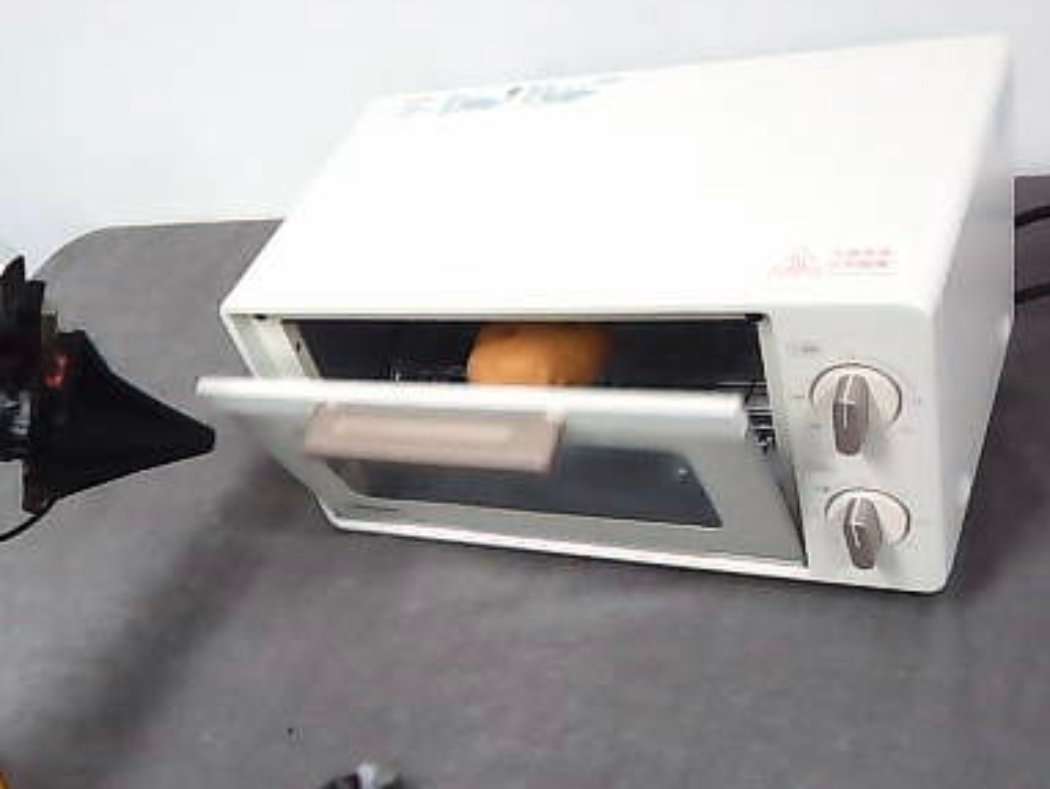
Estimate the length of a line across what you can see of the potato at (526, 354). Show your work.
True span ≈ 6.7 cm
Edges: (471, 352), (606, 357)
Span in pixels = √((606 - 471)² + (357 - 352)²) = 135 px
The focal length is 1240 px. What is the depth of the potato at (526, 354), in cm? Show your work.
Depth = focal length × true span / span in pixels = 1240 × 6.7 / 135 = 61.5 cm
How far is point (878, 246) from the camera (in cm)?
52.2
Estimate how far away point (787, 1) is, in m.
0.828
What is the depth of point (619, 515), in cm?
67.3
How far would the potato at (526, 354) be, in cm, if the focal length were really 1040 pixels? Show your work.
Depth = focal length × true span / span in pixels = 1040 × 6.7 / 135 = 51.6 cm
